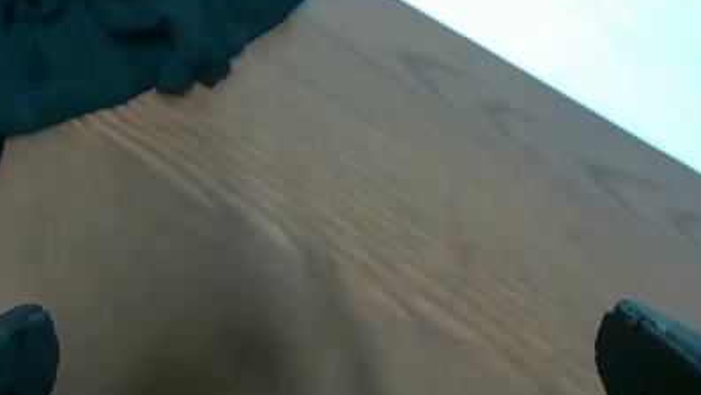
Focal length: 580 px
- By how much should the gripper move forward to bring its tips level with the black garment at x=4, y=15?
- 10in
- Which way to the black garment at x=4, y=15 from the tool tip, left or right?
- Left
